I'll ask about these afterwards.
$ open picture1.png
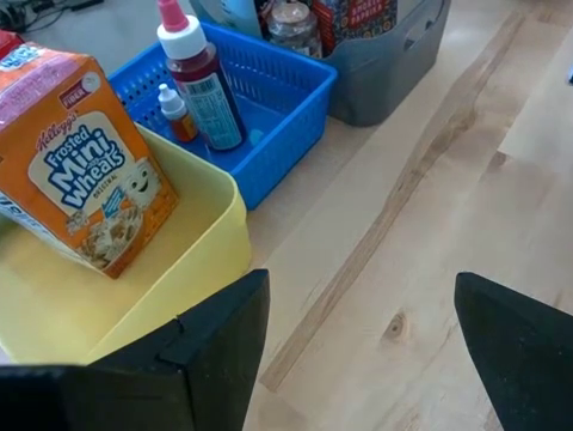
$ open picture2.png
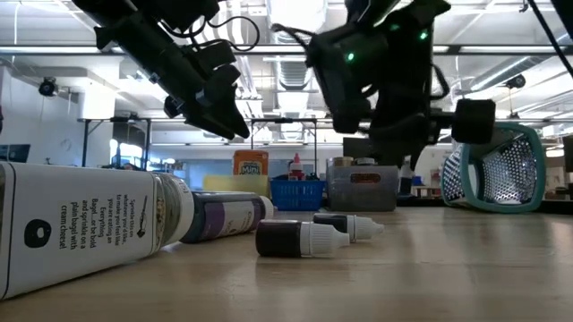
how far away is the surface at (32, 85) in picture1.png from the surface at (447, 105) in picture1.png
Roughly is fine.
11 inches

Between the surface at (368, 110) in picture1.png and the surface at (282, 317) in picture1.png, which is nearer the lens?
The surface at (282, 317) in picture1.png

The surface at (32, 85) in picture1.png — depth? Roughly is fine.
7 inches

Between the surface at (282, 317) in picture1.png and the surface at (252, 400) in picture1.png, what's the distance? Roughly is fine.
2 inches

